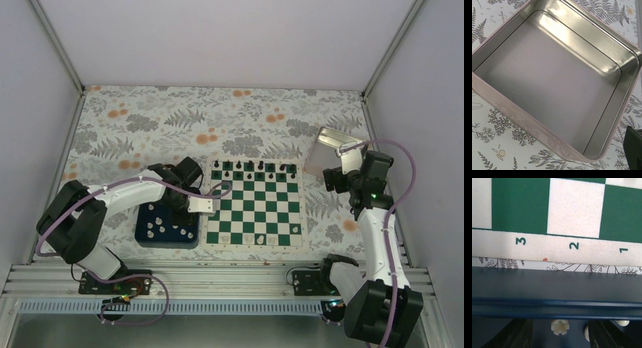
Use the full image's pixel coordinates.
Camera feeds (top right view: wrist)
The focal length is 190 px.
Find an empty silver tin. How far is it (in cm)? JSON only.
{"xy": [557, 78], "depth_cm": 28.7}
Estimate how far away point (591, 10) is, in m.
0.363
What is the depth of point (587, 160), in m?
0.199
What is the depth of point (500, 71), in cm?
26.7
